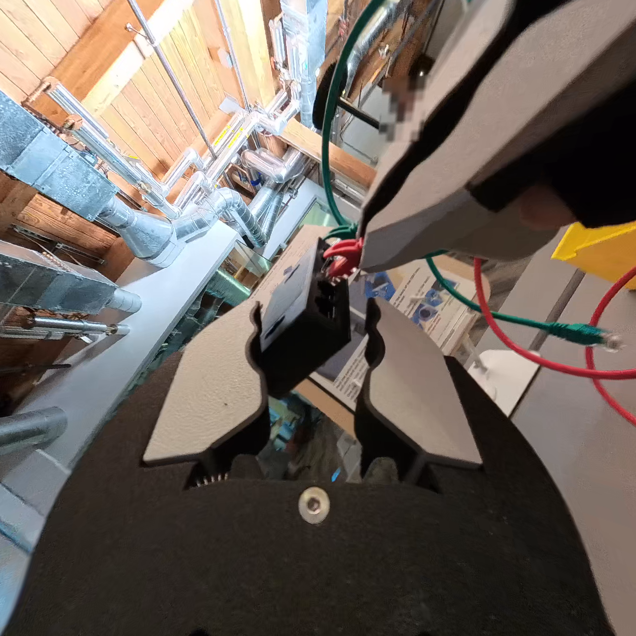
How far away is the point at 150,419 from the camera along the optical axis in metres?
0.068

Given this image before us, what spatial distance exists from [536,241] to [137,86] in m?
3.239

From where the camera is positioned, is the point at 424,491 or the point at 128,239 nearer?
the point at 424,491

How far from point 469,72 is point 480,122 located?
1.07 inches

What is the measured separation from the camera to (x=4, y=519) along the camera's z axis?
89.34 inches

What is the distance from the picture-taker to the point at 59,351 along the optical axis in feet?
9.018

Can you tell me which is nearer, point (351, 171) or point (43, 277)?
point (43, 277)

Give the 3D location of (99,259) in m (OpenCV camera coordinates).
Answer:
(-2.273, -0.608, 2.777)

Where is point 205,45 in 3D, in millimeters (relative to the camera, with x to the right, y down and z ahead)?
(-1053, -2545, 2492)

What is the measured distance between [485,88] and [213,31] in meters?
3.442

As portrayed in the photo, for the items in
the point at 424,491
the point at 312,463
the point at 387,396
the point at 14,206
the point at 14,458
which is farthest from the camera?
the point at 312,463

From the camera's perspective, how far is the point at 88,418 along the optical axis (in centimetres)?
267.5

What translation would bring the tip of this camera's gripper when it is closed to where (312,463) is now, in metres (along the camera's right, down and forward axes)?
(-0.094, 2.387, 4.215)

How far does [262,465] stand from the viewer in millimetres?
4116

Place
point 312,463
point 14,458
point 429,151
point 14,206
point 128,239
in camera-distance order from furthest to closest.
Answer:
point 312,463
point 14,458
point 128,239
point 14,206
point 429,151

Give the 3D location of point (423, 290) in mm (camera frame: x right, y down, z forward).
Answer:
(182, -48, 458)

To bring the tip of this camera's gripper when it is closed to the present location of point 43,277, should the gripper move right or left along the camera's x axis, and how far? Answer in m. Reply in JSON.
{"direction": "left", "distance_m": 1.783}

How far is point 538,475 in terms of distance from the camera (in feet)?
0.192

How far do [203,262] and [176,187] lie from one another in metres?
0.930

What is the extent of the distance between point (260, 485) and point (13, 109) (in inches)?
83.76

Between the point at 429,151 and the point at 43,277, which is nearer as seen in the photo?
the point at 429,151

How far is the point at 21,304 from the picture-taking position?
67.74 inches

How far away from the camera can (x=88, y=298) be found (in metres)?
2.135

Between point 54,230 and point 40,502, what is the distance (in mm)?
2476

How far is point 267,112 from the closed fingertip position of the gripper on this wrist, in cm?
343.7

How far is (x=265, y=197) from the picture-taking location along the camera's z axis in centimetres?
353.4

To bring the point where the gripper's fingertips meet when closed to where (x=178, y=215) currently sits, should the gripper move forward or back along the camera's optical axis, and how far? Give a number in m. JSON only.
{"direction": "forward", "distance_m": 2.391}
